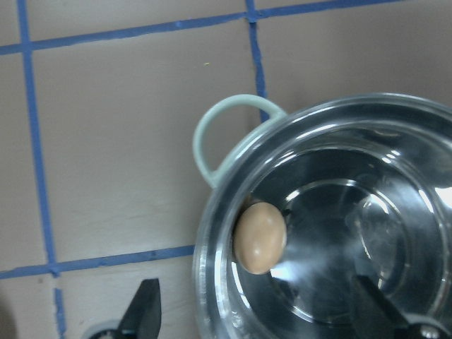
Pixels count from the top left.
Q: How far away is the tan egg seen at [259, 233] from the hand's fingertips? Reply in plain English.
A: Measured from the fingertips, the tan egg seen at [259, 233] is 0.123m away.
